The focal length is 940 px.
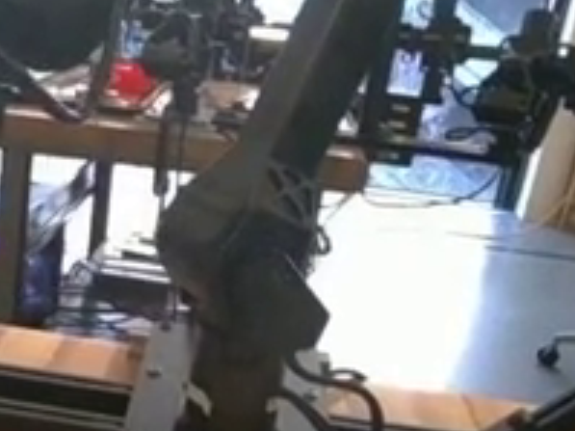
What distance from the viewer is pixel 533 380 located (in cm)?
308.0

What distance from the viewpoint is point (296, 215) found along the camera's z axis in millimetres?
537

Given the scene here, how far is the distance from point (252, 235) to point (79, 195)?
2265 mm

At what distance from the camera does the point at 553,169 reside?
455.5 centimetres

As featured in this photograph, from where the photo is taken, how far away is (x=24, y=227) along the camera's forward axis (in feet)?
6.157

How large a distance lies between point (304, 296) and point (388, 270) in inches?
138.58

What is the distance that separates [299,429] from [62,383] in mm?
157

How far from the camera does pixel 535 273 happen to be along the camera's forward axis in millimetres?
4310

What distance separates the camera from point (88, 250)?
285.3 cm

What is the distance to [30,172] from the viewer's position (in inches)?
71.33

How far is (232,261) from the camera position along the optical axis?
52.0 centimetres

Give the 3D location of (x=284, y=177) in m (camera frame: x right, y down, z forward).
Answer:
(-0.005, -0.020, 0.535)

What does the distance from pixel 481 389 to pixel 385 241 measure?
5.117 feet

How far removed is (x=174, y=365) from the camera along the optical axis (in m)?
0.632

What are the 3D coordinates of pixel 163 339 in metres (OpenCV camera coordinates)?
(-0.090, 0.089, 0.670)

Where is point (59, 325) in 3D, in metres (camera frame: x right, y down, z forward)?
(-0.605, 0.287, 2.418)
